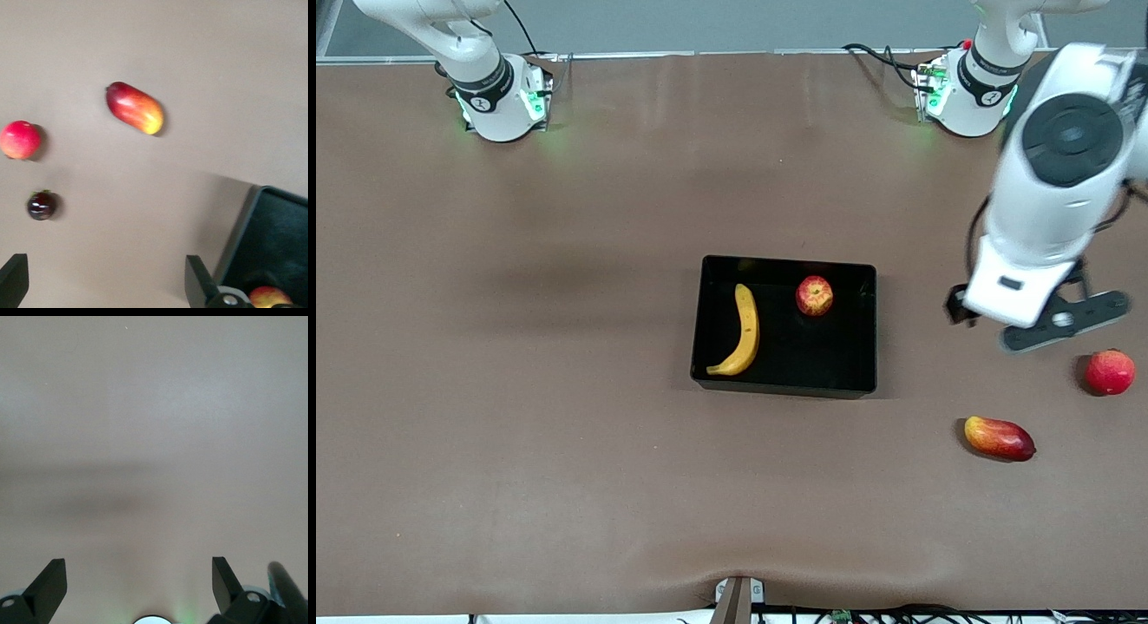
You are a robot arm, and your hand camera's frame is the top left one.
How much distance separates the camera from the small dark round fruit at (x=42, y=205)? Around 53.8 cm
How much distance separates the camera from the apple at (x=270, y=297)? Around 42.3 cm
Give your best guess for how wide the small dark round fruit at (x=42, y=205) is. Around 6.0 cm
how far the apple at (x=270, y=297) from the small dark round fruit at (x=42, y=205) Around 43.6 cm
